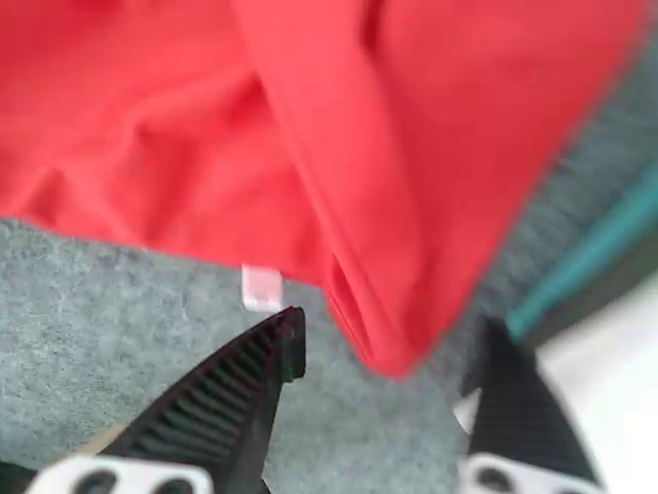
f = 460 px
> Find which of the point at <145, 238> and the point at <421, 378> lies farther from the camera.
the point at <421, 378>
> what is distance of the point at <37, 290> to the camera
202 millimeters
> What's the depth to the point at <157, 310>?
205 millimeters
> distance from the point at <421, 378> to the point at <16, 460>?
223 millimeters
> Using depth, how far is the point at <157, 310> from the point at <145, 238>?
36 millimeters
> So how far away from us is the point at <594, 388> in this picture?
142 millimeters
> Let me know the depth of the point at <478, 445>.
83 millimeters
> The point at <16, 460> — depth?
250 millimeters
